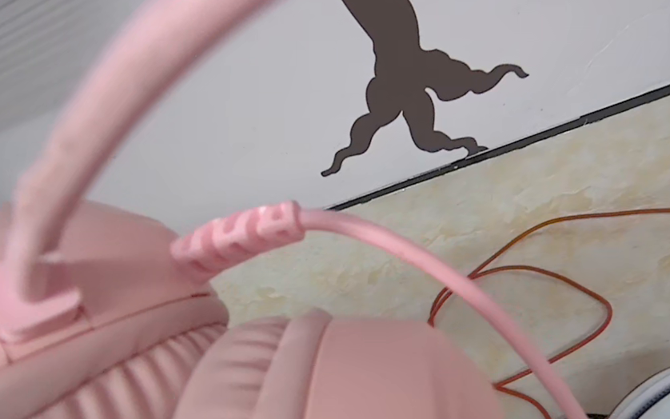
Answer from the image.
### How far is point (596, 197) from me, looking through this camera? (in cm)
Around 47 centimeters

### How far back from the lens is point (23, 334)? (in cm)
Around 8 centimeters

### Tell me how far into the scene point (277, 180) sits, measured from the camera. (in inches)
Around 27 inches

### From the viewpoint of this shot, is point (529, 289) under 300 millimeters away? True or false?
False

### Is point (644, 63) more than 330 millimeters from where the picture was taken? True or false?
True

